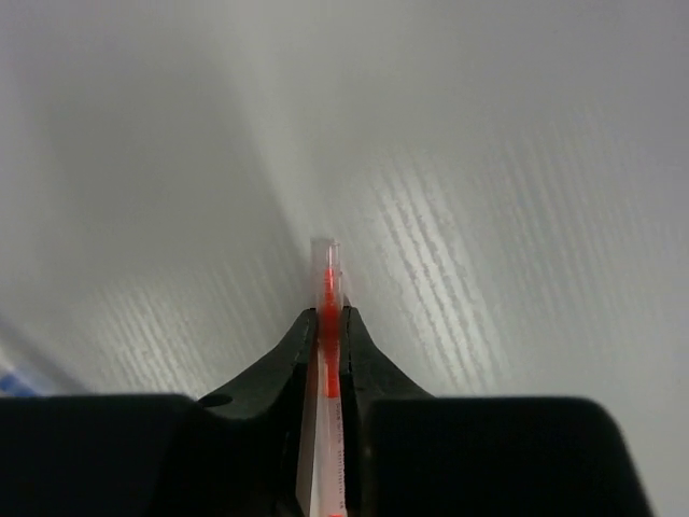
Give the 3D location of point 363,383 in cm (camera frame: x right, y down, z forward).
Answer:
(0.3, 2.3, 8.1)

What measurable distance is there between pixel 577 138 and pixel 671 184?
0.138ft

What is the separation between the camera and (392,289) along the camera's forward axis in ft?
0.489

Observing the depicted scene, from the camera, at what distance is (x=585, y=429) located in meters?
0.032

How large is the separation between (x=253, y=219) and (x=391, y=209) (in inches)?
1.80

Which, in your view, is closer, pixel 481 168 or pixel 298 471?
pixel 298 471

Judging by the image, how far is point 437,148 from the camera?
141 millimetres

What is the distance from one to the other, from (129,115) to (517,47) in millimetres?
124

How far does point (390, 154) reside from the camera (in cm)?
14.0

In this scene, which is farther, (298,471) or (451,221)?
(451,221)

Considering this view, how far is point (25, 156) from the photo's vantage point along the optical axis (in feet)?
0.417

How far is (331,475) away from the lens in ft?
0.524

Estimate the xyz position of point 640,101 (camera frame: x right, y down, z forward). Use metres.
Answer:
(0.102, -0.055, 0.146)

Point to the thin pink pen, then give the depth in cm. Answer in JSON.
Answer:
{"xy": [328, 275], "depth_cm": 14.5}

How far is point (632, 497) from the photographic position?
29mm

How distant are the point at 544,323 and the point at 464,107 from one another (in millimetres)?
84

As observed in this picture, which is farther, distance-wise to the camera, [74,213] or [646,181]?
[646,181]

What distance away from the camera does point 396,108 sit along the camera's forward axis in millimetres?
137
